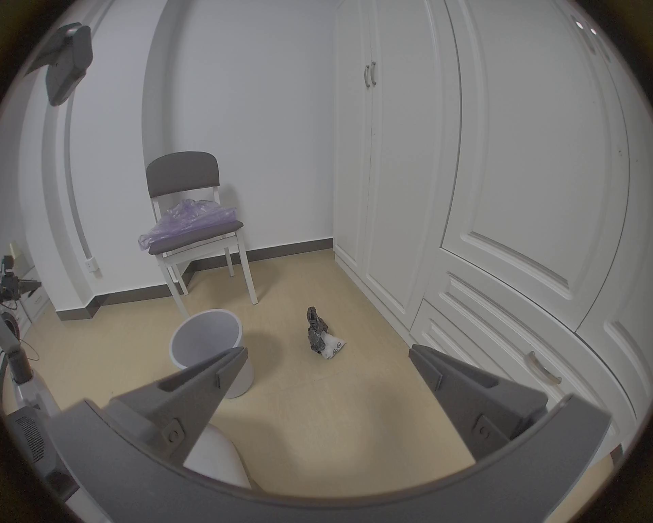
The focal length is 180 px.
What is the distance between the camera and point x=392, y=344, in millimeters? It's roughly 670 millimeters from the lens.
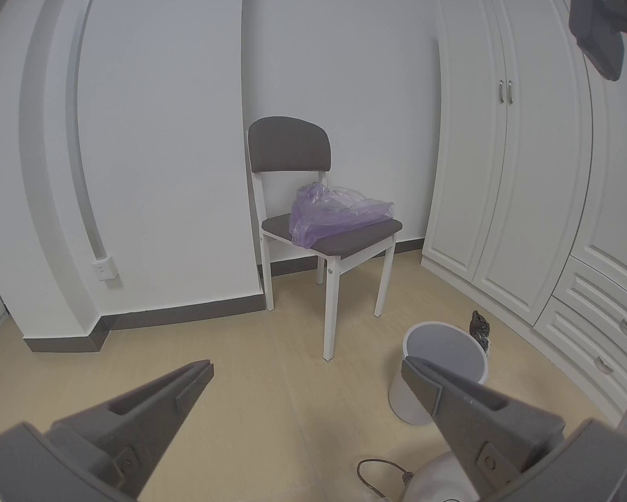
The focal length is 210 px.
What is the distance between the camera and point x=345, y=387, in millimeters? It's roughly 573 millimeters from the lens.
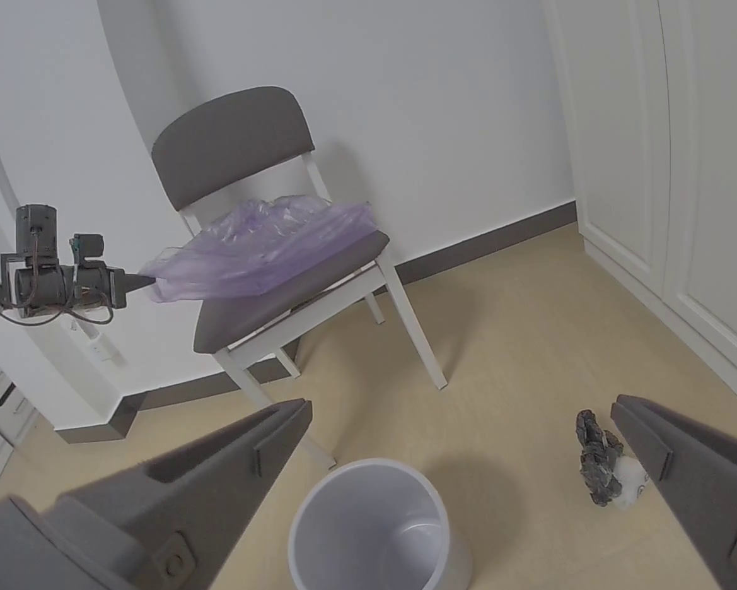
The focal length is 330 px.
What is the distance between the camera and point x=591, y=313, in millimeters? It's roughly 745 millimeters from the lens.
